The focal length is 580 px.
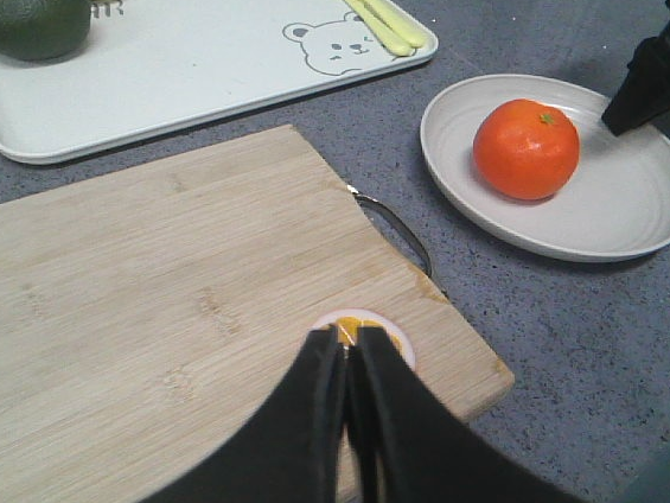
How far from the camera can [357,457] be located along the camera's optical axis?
0.348 ft

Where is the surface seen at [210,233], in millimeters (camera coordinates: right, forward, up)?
(-74, 349, 11)

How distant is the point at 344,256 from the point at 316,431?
26.6cm

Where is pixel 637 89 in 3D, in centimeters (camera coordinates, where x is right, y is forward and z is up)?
(22.1, 42.0, 11.8)

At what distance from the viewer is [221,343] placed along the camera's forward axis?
301 millimetres

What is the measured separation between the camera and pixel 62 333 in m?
0.296

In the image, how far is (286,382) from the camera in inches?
3.85

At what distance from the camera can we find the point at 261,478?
69 millimetres

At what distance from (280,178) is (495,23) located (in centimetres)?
35.4

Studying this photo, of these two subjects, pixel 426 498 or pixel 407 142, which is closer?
pixel 426 498

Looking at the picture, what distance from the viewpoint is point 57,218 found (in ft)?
1.131

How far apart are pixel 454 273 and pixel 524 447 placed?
0.371 feet

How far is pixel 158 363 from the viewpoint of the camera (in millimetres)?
291

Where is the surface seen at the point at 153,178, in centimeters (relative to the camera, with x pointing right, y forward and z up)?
(-11.6, 37.4, 4.7)

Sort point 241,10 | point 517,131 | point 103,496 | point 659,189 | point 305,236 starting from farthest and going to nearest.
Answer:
point 241,10 → point 659,189 → point 517,131 → point 305,236 → point 103,496

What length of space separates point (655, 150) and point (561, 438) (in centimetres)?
26.6

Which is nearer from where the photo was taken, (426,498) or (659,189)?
(426,498)

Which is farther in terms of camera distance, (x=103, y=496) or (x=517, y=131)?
(x=517, y=131)

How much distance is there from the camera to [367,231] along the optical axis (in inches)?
14.23

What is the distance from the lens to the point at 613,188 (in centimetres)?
44.0

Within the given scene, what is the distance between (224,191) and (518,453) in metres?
0.228

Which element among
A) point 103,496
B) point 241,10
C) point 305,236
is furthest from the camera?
point 241,10

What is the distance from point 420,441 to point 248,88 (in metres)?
0.433
